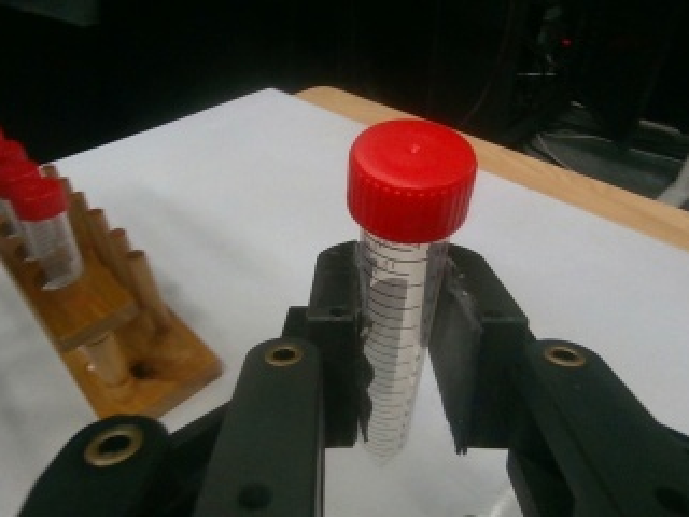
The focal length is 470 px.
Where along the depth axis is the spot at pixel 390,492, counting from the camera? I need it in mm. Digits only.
228
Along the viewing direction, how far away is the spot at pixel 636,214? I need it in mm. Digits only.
435
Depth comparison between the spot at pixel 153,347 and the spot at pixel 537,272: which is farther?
spot at pixel 537,272
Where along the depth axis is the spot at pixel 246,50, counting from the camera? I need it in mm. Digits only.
1304
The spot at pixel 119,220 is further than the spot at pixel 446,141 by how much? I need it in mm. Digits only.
348
